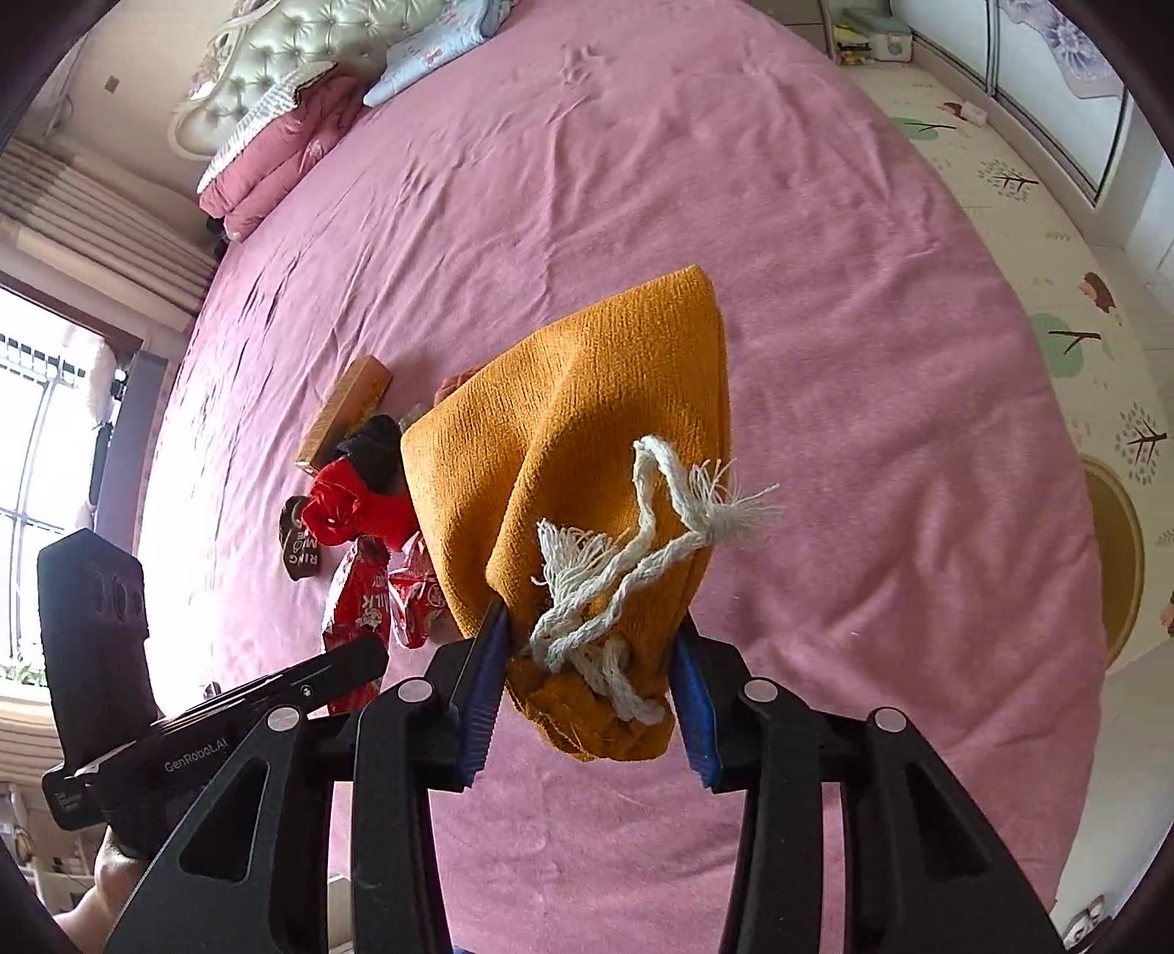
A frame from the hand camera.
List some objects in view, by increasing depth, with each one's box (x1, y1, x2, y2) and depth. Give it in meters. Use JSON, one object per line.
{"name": "red snack package", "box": [323, 536, 390, 715], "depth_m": 0.161}
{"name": "red snack package", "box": [388, 533, 448, 649], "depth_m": 0.298}
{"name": "red cloth", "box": [301, 458, 419, 551], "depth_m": 0.316}
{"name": "black cloth", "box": [327, 415, 404, 495], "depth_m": 0.345}
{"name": "orange rectangular box", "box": [294, 355, 392, 477], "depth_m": 0.378}

